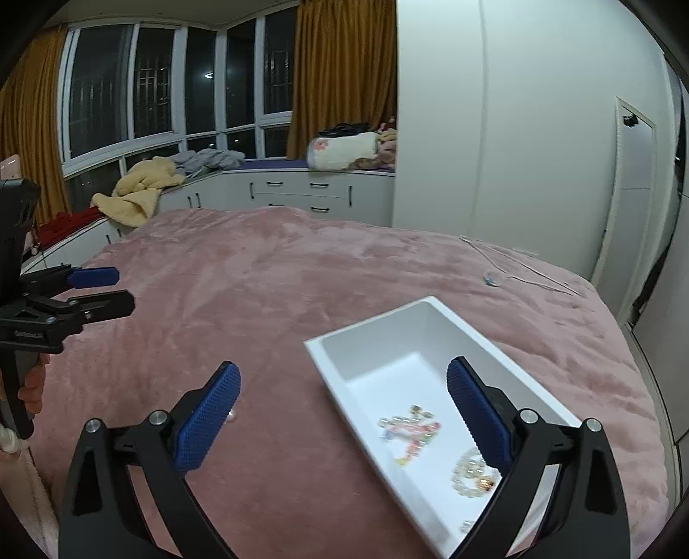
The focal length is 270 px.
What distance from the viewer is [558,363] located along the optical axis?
0.319m

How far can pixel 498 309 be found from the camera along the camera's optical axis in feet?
1.436

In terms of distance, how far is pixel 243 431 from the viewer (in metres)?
0.270

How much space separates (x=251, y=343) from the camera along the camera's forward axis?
1.259 ft

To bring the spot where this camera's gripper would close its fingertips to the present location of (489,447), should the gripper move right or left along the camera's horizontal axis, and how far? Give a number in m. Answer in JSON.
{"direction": "right", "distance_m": 0.046}

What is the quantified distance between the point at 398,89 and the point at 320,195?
906 millimetres

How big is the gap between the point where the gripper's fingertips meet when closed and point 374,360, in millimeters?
237

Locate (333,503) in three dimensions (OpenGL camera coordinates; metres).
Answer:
(-0.011, -0.226, -0.205)

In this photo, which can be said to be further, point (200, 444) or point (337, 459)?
point (337, 459)

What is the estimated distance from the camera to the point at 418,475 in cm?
22.8

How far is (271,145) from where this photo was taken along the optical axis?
2247mm

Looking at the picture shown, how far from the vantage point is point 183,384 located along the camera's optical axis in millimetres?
300

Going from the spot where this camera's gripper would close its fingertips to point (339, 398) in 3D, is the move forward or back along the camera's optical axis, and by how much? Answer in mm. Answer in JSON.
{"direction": "forward", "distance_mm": 93}

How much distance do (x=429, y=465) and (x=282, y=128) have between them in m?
2.604

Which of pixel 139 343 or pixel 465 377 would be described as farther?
pixel 139 343

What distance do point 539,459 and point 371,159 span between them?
63.36 inches

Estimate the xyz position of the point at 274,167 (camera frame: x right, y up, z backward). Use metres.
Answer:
(-0.524, 0.882, -1.783)

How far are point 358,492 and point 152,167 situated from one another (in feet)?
6.480

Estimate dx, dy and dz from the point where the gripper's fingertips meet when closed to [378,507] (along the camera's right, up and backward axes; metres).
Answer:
(0.034, -0.193, -0.071)

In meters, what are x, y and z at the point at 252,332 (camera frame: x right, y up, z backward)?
(-0.146, -0.075, -0.401)

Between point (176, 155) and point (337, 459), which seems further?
point (176, 155)

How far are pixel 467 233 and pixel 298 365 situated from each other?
3.645ft

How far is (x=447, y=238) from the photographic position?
71.4 cm

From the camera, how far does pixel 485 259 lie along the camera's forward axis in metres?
0.598

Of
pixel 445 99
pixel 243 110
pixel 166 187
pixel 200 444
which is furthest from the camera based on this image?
pixel 243 110

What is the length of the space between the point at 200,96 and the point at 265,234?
251.9 centimetres

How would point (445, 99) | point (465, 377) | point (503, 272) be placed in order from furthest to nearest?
point (445, 99)
point (503, 272)
point (465, 377)
